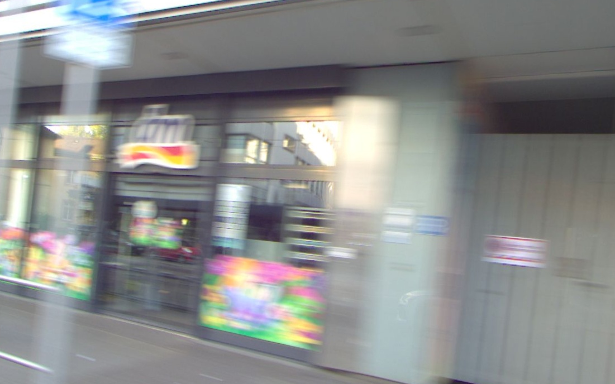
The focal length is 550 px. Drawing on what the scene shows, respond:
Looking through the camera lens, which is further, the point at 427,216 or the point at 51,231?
the point at 51,231

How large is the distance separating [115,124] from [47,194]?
2.16 m

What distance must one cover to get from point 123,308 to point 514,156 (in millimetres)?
6140

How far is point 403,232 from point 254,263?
1986 mm

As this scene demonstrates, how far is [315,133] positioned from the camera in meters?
7.83

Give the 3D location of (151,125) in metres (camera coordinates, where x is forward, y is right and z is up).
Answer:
(7.84, -2.24, 0.91)

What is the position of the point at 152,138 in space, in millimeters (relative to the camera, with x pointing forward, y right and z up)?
(7819, -2210, 727)

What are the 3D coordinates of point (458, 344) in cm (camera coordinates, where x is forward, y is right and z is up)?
(644, 175, -171)

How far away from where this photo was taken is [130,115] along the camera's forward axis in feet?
26.7

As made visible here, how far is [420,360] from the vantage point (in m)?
5.84

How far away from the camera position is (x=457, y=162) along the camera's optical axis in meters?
6.04

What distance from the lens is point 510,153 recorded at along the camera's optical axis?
6.56 m

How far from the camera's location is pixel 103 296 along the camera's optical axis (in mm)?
9086

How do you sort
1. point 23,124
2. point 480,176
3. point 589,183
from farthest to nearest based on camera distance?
point 23,124 → point 480,176 → point 589,183

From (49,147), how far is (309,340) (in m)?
5.86

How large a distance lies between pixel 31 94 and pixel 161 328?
4473mm

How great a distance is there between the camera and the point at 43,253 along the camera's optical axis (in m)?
8.80

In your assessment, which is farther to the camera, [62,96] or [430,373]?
[62,96]

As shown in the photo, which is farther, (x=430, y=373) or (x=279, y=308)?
(x=279, y=308)

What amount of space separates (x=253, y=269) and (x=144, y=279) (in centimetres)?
317

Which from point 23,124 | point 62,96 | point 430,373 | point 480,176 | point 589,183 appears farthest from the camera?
point 23,124

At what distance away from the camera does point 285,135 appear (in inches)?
323

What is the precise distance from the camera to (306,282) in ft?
21.5
